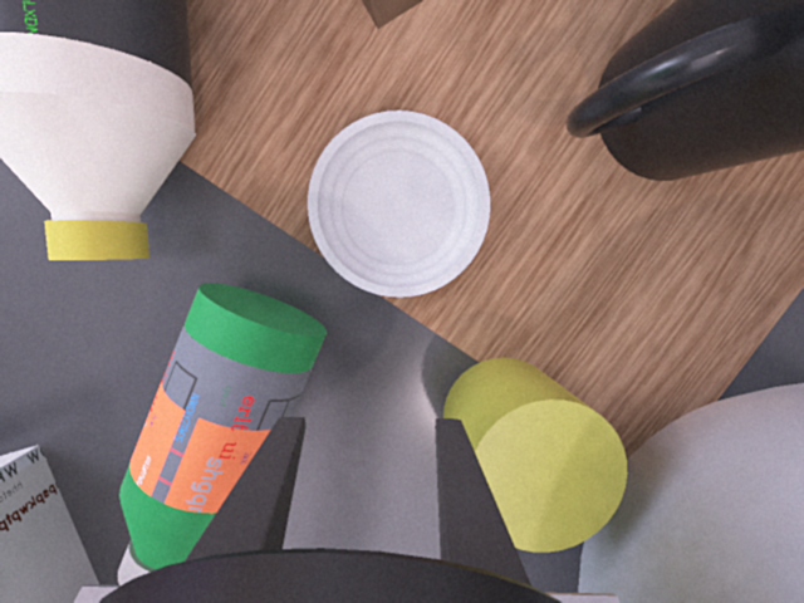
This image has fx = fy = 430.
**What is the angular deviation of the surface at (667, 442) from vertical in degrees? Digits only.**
25

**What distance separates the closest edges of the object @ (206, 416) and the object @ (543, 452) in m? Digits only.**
0.063

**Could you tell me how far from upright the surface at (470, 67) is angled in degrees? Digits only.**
90

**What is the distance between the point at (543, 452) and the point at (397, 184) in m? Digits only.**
0.123

